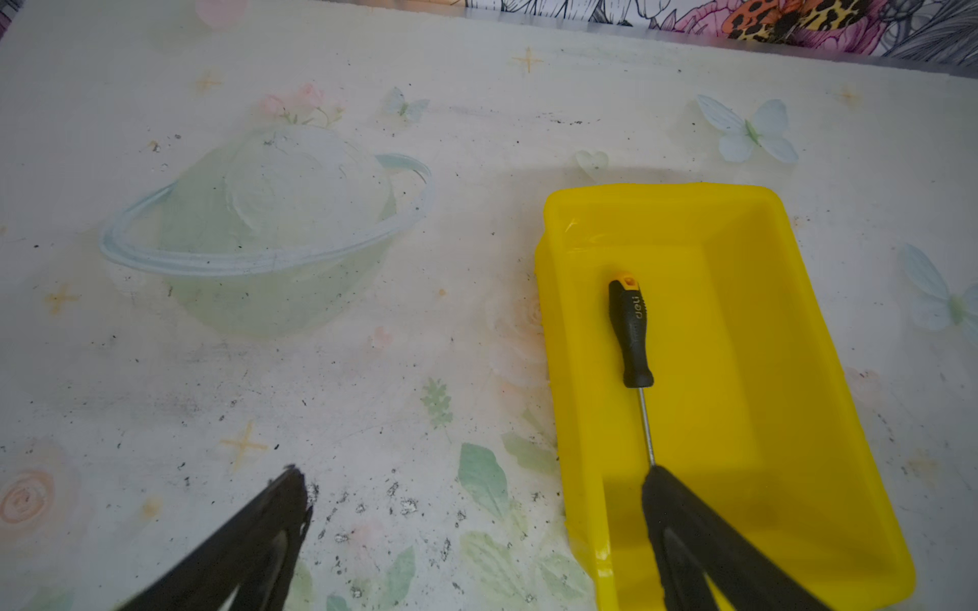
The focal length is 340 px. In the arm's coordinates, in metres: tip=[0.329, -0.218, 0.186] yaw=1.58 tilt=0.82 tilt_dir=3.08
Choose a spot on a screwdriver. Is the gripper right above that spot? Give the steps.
Screwdriver: at (630, 334)
Where the gripper would land: (456, 454)
Error right in the image ≈ 0.133 m
Error up in the image ≈ 0.080 m
Image right, in the arm's axes = (cos(yaw), sin(yaw)) = (cos(1.58), sin(1.58)) = (-0.009, 1.000)
Image up, in the arm's axes = (-sin(yaw), cos(yaw)) = (-1.000, -0.009)
Move = error right · image right + error up · image up = 0.133 · (-0.009, 1.000) + 0.080 · (-1.000, -0.009) = (-0.081, 0.132) m
Target = tip + move = (0.329, -0.218) + (-0.081, 0.132) = (0.248, -0.086) m
Distance to move = √((-0.081)² + 0.132²) = 0.155 m
Lined up (within 0.02 m)? 0.155 ≥ 0.02, so no
